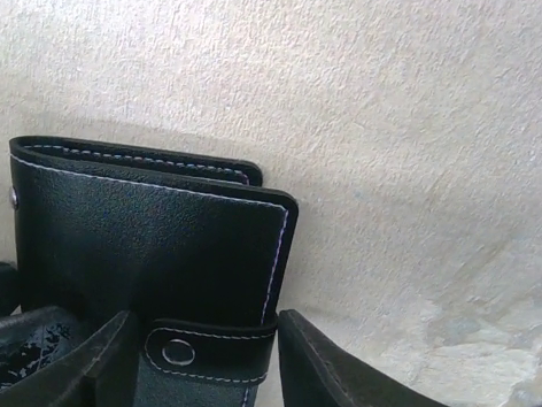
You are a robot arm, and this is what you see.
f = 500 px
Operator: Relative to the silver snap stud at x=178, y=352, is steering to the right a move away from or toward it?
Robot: Away from.
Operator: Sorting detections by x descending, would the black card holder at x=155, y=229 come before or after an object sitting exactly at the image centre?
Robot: After.
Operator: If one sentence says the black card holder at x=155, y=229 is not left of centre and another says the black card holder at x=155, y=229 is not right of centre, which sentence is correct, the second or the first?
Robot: The second.
